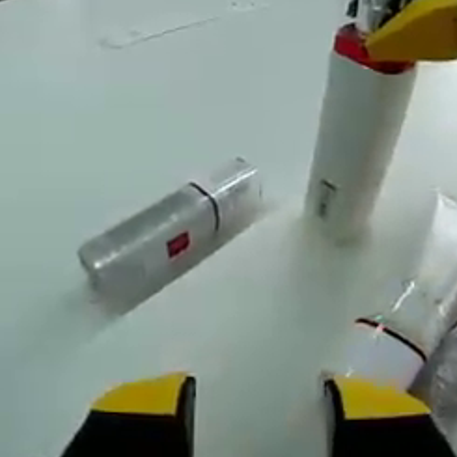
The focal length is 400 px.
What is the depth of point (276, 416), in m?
0.17
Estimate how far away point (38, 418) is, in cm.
15.2
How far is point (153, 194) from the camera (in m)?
0.27
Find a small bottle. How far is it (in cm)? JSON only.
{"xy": [131, 260], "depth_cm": 20.3}
